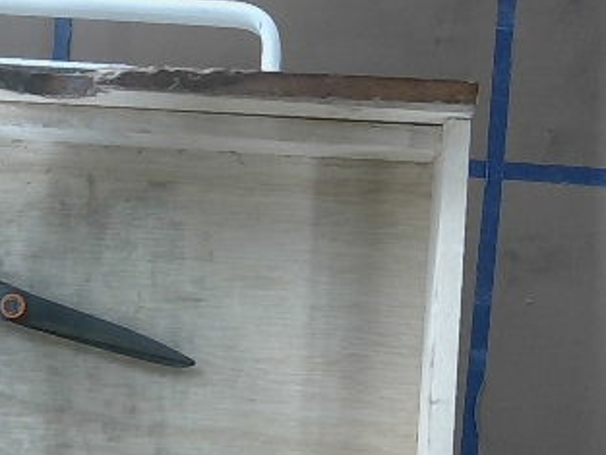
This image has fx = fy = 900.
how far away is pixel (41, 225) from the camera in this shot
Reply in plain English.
From where the picture was taken, pixel (41, 225) is about 39.5 cm away.

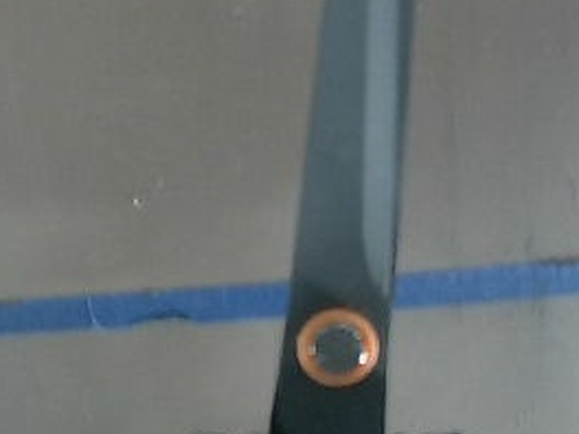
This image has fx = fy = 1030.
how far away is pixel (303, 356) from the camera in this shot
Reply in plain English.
From where the picture was taken, pixel (303, 356) is about 13.8 cm away.

